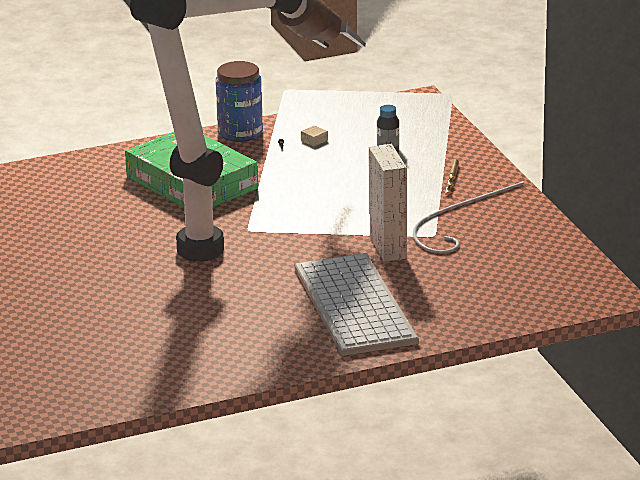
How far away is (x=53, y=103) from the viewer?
6.489 m

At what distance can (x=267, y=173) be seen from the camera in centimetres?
462.4

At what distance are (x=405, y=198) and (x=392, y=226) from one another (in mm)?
56

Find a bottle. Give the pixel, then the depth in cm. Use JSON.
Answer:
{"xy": [388, 127], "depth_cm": 465.4}

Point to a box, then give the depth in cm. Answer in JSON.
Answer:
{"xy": [388, 202], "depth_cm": 426.7}

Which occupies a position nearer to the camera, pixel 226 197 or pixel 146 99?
pixel 226 197

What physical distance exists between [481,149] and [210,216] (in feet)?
2.071

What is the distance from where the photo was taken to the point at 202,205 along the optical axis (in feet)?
14.106

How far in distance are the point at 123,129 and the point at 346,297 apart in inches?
89.05

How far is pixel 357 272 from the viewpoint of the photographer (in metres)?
4.257

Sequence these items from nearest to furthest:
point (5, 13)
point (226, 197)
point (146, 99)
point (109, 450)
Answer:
1. point (226, 197)
2. point (109, 450)
3. point (146, 99)
4. point (5, 13)

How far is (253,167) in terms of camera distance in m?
4.543

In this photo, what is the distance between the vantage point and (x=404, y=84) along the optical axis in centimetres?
655.1

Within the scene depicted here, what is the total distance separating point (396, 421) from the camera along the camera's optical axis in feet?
16.813

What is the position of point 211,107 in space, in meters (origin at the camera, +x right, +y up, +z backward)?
(-0.279, 0.341, -6.450)

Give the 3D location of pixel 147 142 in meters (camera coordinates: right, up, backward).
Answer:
(-0.318, 0.180, -4.623)

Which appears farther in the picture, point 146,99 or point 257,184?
point 146,99

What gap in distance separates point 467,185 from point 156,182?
0.566 m

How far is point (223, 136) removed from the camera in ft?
15.571
